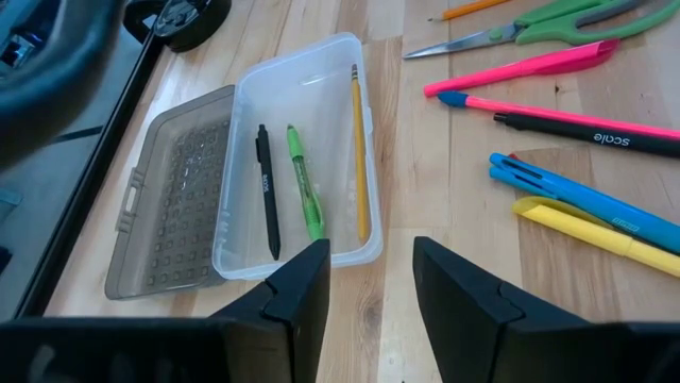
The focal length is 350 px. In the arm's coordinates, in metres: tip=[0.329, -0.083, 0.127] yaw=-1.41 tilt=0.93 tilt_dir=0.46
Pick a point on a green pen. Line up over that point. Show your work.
Green pen: pixel (306, 184)
Going straight down, the gripper lands at: (437, 325)
Error right in the image ≈ -0.092 m
Error up in the image ≈ 0.118 m
Image right, in the arm's axes = (cos(yaw), sin(yaw)) = (cos(-1.41), sin(-1.41)) = (0.160, -0.987)
Image up, in the arm's axes = (-sin(yaw), cos(yaw)) = (0.987, 0.160)
Move = error right * image right + error up * image up = -0.092 * (0.160, -0.987) + 0.118 * (0.987, 0.160) = (0.102, 0.110) m
New position = tip + move = (0.329, -0.083) + (0.102, 0.110) = (0.431, 0.027) m
Length of the move = sqrt(0.102^2 + 0.110^2) = 0.150 m
Lined up already (within 0.02 m)? 0.150 >= 0.02, so no
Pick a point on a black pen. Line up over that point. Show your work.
Black pen: pixel (267, 192)
Going straight down, the gripper lands at: (437, 325)
Error right in the image ≈ -0.130 m
Error up in the image ≈ 0.117 m
Image right, in the arm's axes = (cos(yaw), sin(yaw)) = (cos(-1.41), sin(-1.41)) = (0.160, -0.987)
Image up, in the arm's axes = (-sin(yaw), cos(yaw)) = (0.987, 0.160)
Move = error right * image right + error up * image up = -0.130 * (0.160, -0.987) + 0.117 * (0.987, 0.160) = (0.095, 0.147) m
New position = tip + move = (0.329, -0.083) + (0.095, 0.147) = (0.424, 0.064) m
Length of the move = sqrt(0.095^2 + 0.147^2) = 0.175 m
Lined up already (within 0.02 m)? 0.175 >= 0.02, so no
